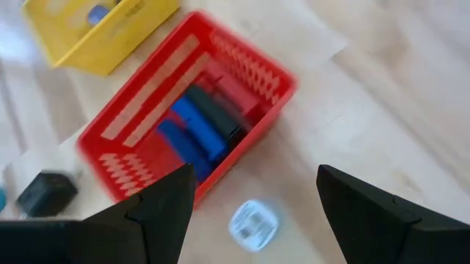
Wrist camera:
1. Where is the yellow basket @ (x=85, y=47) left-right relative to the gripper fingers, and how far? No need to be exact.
Left by 0.16 meters
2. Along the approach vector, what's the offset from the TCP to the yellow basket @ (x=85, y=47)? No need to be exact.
0.15 meters
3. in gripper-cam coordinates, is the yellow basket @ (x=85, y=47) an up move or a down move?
Up
